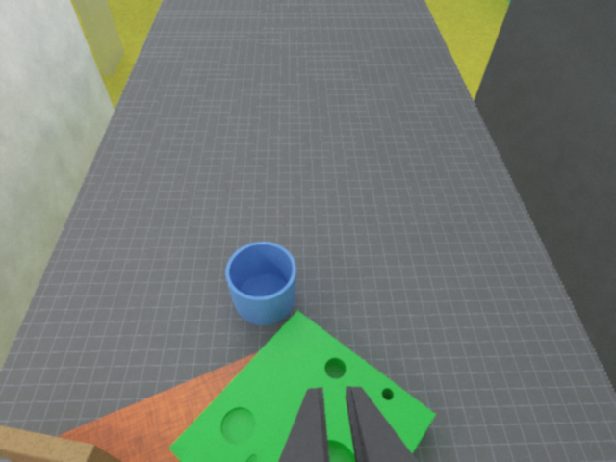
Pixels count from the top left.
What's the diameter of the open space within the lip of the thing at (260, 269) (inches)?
~2.3 inches

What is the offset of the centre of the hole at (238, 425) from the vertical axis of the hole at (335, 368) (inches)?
~3.6 inches

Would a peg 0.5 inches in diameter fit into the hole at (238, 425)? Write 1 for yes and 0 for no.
1

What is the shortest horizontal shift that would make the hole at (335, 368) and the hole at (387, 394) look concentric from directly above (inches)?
~1.9 inches

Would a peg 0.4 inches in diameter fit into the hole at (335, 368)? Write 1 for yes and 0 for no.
1

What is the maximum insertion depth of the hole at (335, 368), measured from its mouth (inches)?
~0.6 inches

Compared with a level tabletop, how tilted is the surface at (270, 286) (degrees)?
~0 deg

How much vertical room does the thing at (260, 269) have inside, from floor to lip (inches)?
~2.0 inches

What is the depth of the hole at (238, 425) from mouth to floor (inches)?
~0.2 inches

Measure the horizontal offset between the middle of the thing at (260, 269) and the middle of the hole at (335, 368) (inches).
~4.2 inches

